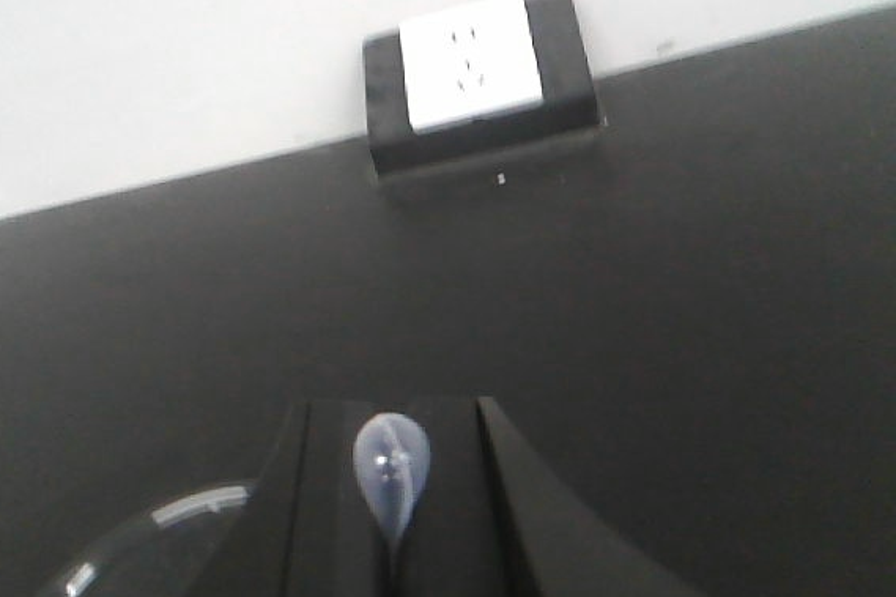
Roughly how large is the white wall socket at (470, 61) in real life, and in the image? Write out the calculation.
Real size ≈ 8.5 cm
Opposite edges: (405, 77), (532, 46)
Size in pixels = √((532 − 405)² + (77 − 46)²) = 131 px
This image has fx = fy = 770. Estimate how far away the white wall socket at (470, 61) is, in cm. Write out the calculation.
Depth = focal length × real size ÷ size in pixels = 770 × 8.5 ÷ 131 = 50.0 cm
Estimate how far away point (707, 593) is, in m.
0.219
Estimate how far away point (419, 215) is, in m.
0.466
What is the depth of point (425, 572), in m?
0.083
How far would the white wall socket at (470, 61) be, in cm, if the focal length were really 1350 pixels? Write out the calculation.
Depth = focal length × real size ÷ size in pixels = 1350 × 8.5 ÷ 131 = 87.6 cm
